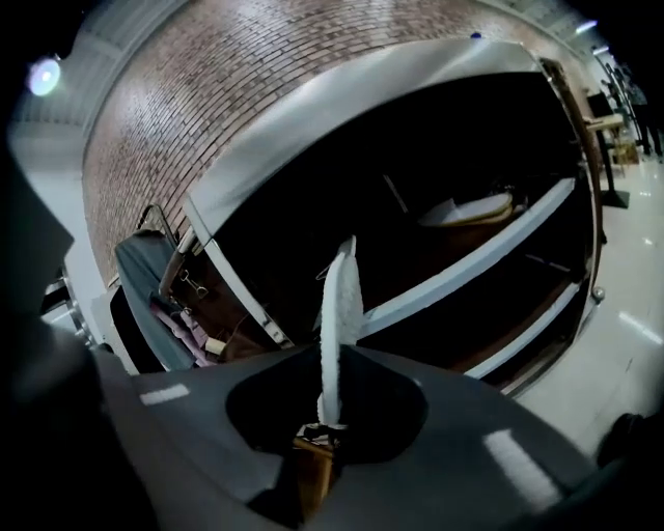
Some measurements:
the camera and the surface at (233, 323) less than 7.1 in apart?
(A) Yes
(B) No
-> B
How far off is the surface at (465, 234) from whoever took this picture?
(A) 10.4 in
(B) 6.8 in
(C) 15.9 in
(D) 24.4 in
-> A
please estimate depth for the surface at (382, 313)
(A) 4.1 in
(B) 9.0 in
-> B
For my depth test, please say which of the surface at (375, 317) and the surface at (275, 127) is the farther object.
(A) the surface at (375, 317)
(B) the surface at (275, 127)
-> A
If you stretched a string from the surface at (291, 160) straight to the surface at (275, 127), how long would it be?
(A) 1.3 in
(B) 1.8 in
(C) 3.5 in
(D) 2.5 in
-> B
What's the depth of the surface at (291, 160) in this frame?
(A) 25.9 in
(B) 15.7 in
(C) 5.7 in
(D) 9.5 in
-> C
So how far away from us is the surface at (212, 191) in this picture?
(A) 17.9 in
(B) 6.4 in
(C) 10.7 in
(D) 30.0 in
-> B
